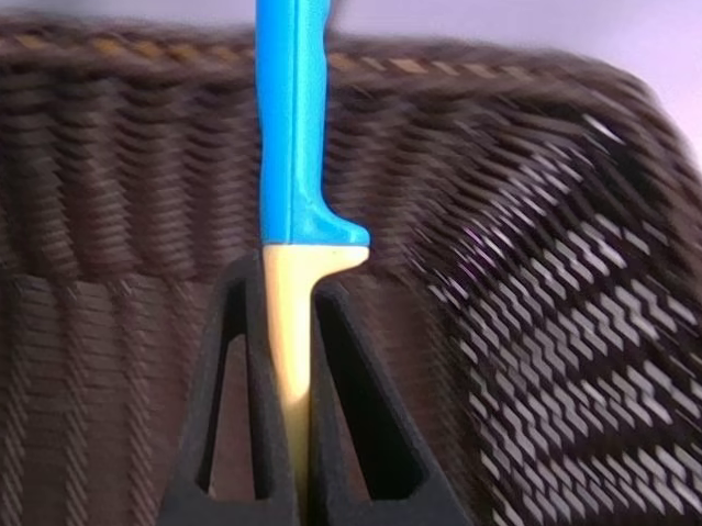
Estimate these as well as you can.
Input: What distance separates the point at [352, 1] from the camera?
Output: 19.8 cm
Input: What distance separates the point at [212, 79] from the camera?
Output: 19.1 cm
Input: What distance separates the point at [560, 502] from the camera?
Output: 24.3 cm
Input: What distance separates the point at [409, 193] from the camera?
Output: 24.9 cm
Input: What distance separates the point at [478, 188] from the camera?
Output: 25.3 cm
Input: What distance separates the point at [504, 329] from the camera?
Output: 27.3 cm
